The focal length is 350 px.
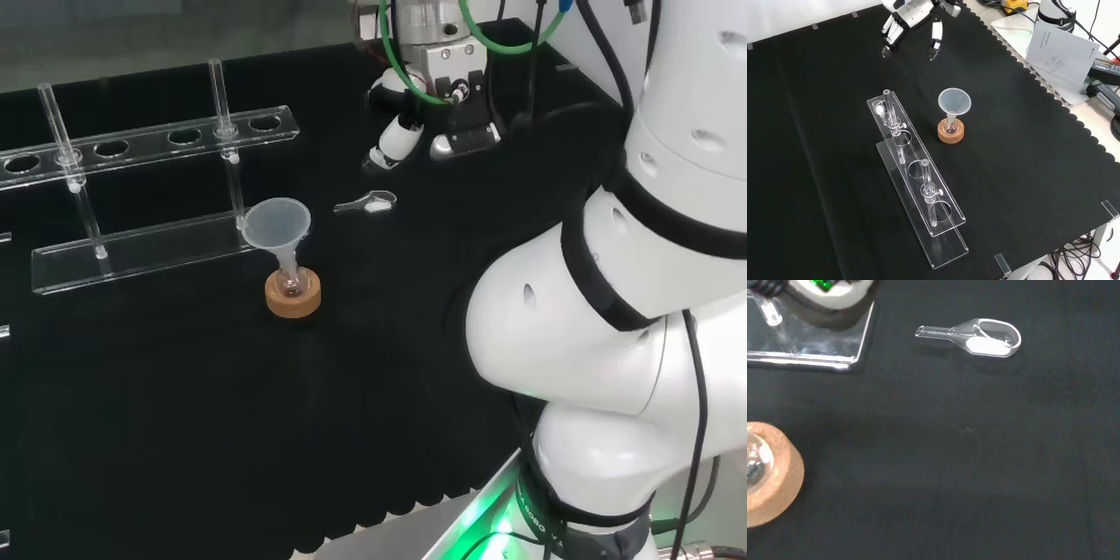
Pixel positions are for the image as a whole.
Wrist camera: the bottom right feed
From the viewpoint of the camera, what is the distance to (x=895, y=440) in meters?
0.318

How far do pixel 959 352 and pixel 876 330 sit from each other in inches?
3.72

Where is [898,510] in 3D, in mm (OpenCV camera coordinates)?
(-29, 72, 285)

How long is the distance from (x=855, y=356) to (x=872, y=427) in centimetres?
8.6

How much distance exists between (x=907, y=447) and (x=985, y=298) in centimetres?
20.4

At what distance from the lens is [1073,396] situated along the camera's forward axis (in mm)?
336

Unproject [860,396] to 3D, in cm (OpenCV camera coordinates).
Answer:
(-7.2, -2.3, 34.3)

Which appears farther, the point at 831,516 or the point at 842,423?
the point at 842,423

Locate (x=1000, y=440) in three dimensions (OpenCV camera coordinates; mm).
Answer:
(58, 18, 314)

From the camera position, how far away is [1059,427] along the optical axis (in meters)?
0.319

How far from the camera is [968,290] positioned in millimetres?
414

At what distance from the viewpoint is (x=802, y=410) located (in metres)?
0.337

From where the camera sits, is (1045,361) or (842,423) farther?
(1045,361)

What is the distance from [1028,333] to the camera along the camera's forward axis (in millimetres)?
378

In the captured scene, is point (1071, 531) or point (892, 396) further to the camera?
point (892, 396)

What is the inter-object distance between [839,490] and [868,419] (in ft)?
0.229

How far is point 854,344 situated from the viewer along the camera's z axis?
0.374m

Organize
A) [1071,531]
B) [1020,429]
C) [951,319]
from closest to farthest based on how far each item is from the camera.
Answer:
[1071,531]
[1020,429]
[951,319]

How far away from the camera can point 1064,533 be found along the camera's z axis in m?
0.272

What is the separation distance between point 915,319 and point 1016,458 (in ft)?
0.630

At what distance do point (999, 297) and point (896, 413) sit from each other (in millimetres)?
188

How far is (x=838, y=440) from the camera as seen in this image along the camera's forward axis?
319 millimetres

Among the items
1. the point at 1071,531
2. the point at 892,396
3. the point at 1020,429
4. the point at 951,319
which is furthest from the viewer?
the point at 951,319
